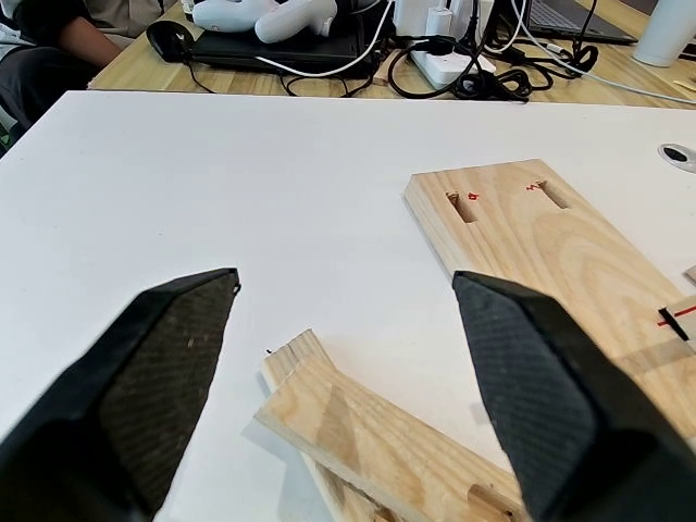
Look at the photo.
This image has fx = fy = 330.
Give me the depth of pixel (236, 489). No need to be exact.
approximately 17 cm
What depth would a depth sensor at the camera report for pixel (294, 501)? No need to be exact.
approximately 17 cm
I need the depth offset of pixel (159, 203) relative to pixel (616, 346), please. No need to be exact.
approximately 11 cm
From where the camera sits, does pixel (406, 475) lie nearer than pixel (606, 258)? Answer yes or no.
yes
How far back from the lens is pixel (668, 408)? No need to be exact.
approximately 18 cm
